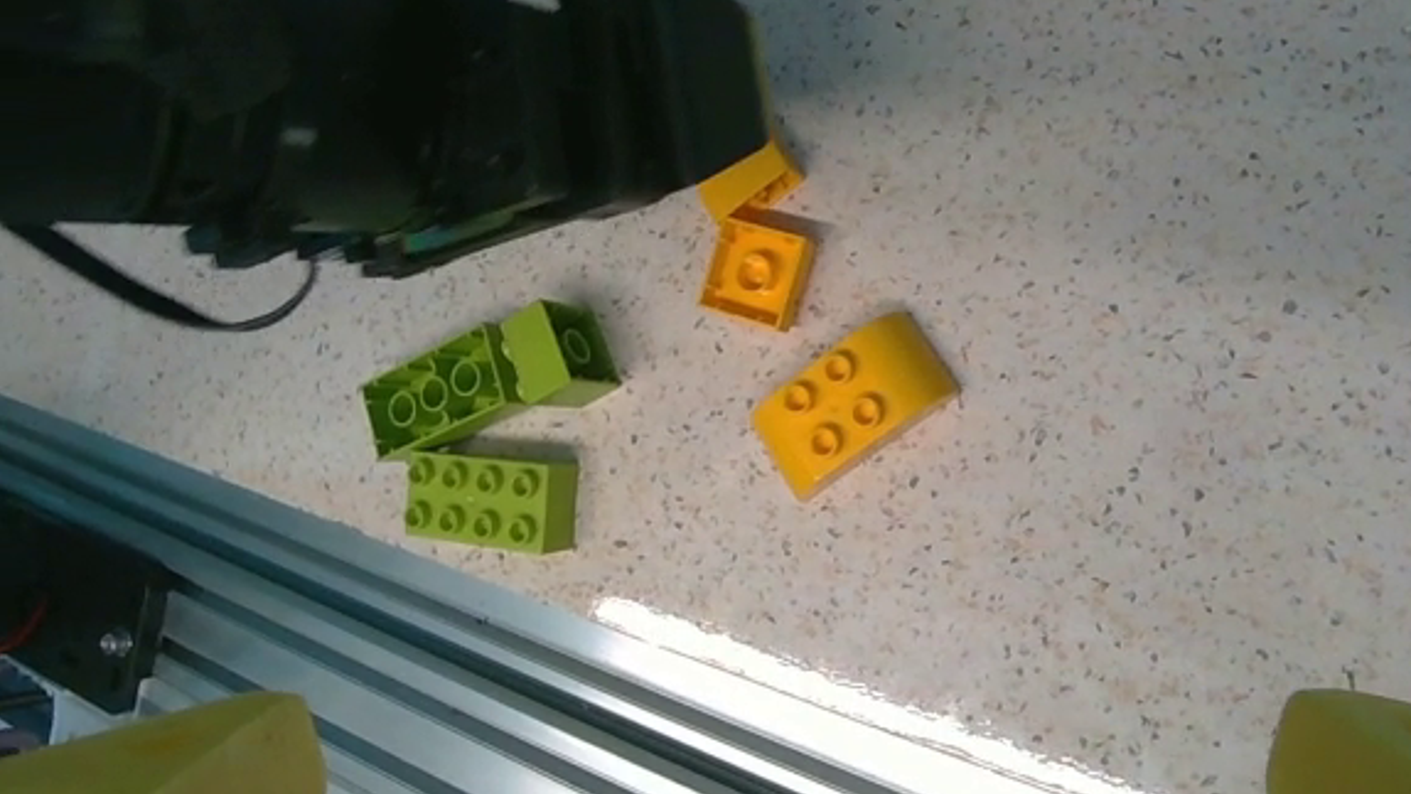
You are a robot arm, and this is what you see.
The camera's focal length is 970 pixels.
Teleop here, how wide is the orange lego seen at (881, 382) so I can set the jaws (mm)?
Close to 32 mm.

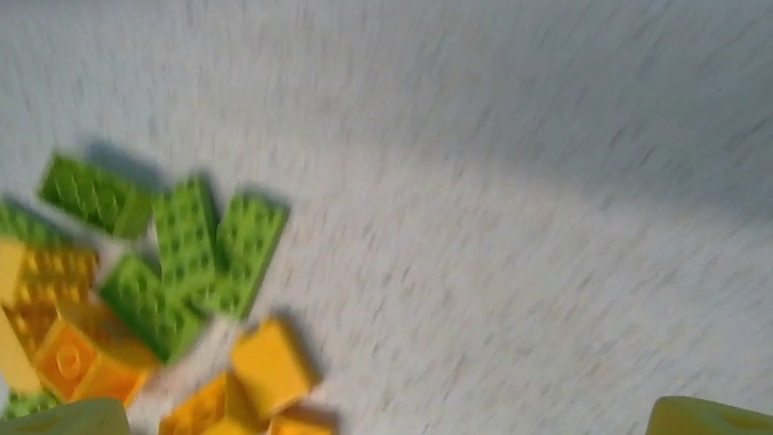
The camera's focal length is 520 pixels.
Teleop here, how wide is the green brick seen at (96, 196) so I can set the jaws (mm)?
Close to 33 mm.

